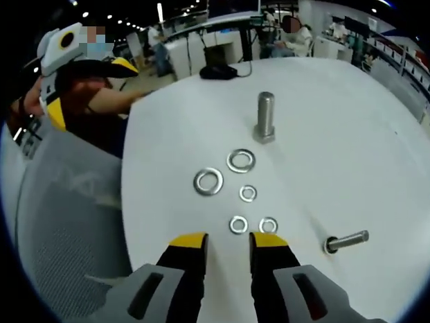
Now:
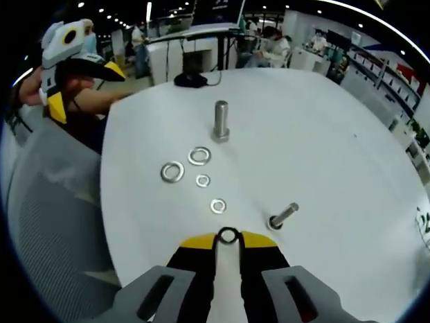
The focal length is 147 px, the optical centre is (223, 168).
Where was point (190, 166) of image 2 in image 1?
[230, 173]
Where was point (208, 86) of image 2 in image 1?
[239, 77]
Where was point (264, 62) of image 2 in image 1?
[289, 52]
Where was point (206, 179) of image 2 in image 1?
[252, 191]
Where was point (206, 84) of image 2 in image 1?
[237, 75]
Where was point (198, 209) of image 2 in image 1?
[243, 230]
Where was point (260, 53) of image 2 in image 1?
[283, 43]
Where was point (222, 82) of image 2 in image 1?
[254, 72]
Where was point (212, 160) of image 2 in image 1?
[257, 166]
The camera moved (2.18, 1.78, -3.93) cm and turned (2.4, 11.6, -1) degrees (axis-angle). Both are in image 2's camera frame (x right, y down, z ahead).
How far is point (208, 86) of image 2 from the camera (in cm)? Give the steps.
Same point in image 1: (239, 77)
Lens distortion: too large to triangulate
Depth ≈ 38.3 cm
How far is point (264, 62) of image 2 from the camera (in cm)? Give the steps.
Same point in image 1: (289, 52)
Lens distortion: too large to triangulate
Depth ≈ 152.3 cm
